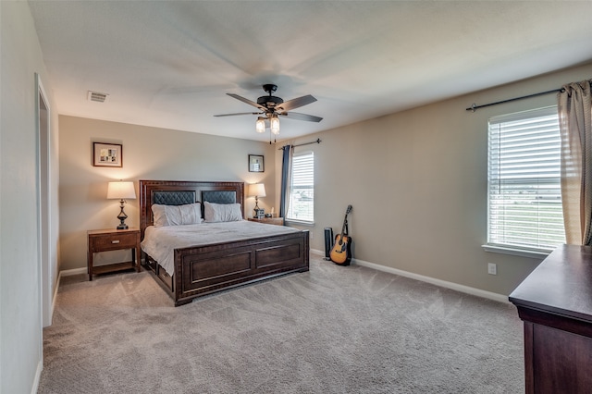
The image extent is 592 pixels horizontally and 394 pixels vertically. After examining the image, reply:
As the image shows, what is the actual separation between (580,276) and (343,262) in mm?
3420

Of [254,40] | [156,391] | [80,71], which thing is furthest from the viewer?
[80,71]

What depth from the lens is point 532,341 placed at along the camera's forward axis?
0.99 meters

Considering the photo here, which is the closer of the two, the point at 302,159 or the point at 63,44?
the point at 63,44

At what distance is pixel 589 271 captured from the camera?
144cm

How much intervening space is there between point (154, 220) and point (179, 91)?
95.2 inches

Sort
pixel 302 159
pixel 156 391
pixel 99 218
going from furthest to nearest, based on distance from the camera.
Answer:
pixel 302 159 > pixel 99 218 > pixel 156 391

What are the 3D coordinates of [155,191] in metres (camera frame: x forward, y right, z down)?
(4.88, -2.47, -0.09)

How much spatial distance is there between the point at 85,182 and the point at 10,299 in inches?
146

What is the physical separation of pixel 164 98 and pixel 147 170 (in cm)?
189

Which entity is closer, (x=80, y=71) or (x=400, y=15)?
(x=400, y=15)

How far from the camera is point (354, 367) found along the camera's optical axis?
2020 mm

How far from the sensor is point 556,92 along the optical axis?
9.09ft

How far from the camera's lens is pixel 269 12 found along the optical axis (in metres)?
1.82

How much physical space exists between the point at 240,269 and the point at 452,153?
3.13 metres

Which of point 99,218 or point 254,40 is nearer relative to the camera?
point 254,40

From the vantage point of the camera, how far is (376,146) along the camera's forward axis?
14.6ft

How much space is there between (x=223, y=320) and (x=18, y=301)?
1.63 m

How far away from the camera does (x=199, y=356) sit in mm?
2158

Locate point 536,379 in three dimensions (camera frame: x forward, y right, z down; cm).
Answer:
(98, 85, 64)

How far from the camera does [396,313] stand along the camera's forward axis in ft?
9.46

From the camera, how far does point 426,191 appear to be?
12.6 ft

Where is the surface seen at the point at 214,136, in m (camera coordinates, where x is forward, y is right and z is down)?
(5.64, -1.67, -1.23)
